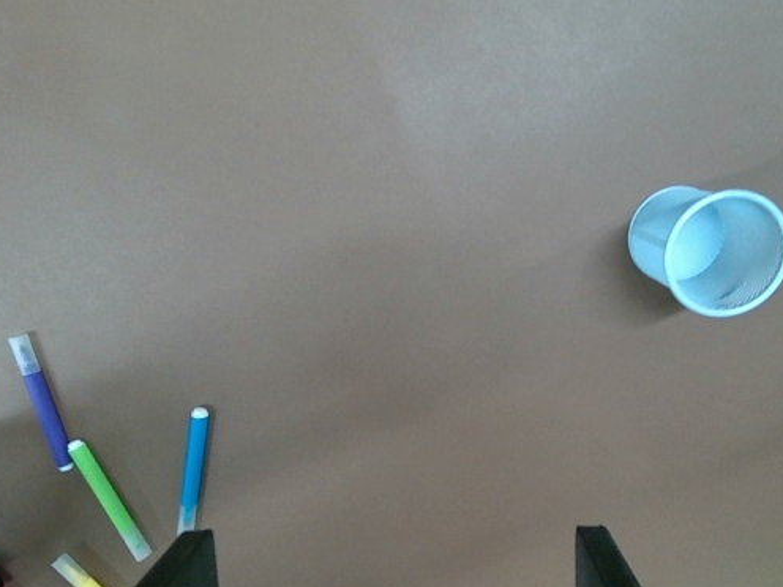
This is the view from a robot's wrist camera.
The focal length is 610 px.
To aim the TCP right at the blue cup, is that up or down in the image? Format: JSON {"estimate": "up"}
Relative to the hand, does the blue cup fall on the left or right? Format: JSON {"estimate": "right"}
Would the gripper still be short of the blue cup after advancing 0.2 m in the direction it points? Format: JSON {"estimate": true}
